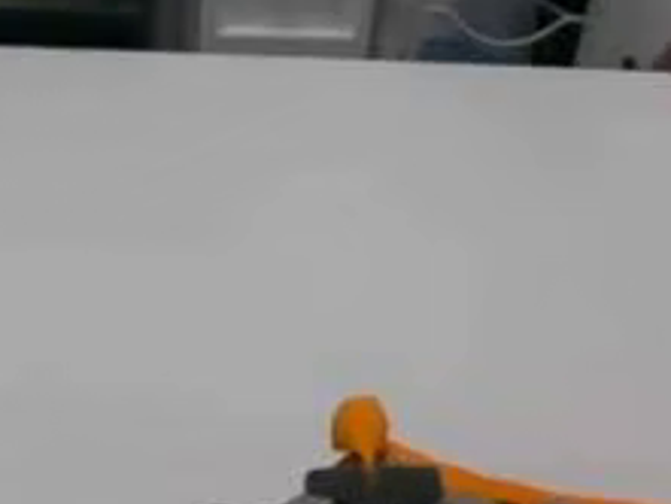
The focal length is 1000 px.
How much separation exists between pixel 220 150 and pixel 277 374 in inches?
7.37

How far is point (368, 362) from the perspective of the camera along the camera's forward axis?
0.39 meters

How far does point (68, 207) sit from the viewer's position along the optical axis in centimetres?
45.8

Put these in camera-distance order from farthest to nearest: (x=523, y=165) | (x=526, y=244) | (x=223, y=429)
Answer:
(x=523, y=165) > (x=526, y=244) > (x=223, y=429)

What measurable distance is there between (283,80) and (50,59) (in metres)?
0.14

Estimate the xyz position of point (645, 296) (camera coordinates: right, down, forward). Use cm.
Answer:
(14.1, 2.0, 45.7)

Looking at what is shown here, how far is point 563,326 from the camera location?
1.401 ft

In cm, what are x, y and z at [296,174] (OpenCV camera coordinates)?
(-2.1, -4.0, 51.5)

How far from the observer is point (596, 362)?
0.41 meters

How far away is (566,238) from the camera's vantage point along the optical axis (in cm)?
49.3

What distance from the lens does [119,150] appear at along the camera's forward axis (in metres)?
0.51

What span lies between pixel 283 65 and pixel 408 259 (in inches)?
9.10

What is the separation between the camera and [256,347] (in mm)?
388

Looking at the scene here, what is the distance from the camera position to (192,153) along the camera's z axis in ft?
1.71

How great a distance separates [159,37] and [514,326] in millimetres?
1499

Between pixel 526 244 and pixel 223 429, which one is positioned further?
pixel 526 244

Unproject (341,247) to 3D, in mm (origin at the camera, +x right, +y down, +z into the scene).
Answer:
(3, -2, 458)

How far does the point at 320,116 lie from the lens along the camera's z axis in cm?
57.8

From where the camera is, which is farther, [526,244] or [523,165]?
[523,165]

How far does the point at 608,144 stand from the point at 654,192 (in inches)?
2.39

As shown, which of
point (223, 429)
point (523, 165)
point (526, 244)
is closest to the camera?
point (223, 429)

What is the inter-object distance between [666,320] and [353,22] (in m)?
1.34
